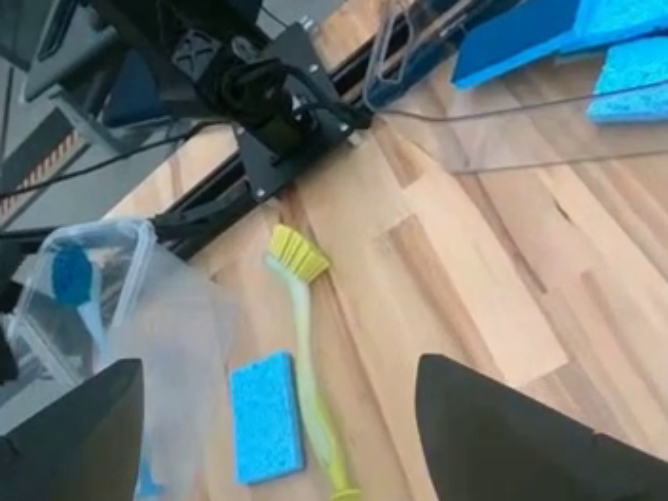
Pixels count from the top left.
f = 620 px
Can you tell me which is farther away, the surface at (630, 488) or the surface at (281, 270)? The surface at (281, 270)
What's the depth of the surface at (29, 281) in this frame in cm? 59.3 centimetres
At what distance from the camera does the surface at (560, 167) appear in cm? 49.1 centimetres
